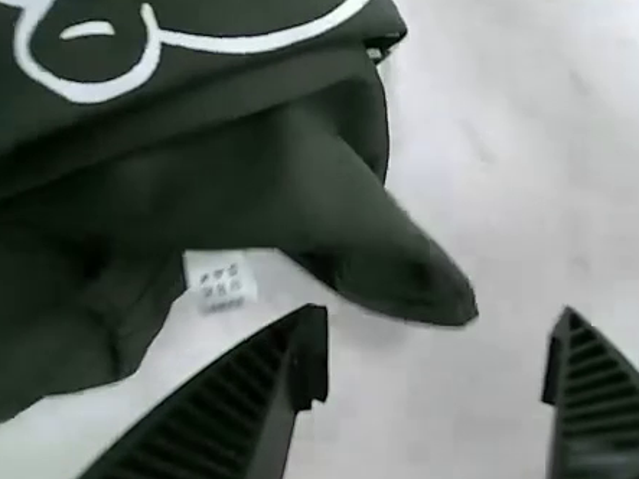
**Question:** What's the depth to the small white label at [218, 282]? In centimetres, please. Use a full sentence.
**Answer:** The depth of the small white label at [218, 282] is 19.9 cm.

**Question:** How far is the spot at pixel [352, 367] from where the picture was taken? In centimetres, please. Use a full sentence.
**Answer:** In this image, the depth of the spot at pixel [352, 367] is roughly 20.8 cm.

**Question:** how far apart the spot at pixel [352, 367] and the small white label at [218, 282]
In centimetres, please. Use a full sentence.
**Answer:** The spot at pixel [352, 367] and the small white label at [218, 282] are 5.0 cm apart.

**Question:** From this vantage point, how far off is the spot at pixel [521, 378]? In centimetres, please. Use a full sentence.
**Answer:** From the viewpoint of this photo, the spot at pixel [521, 378] is 21.2 cm away.

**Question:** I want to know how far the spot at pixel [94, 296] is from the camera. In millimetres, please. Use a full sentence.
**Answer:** From where the picture was taken, the spot at pixel [94, 296] is about 180 mm away.

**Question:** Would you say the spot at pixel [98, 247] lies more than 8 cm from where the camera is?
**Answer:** Yes

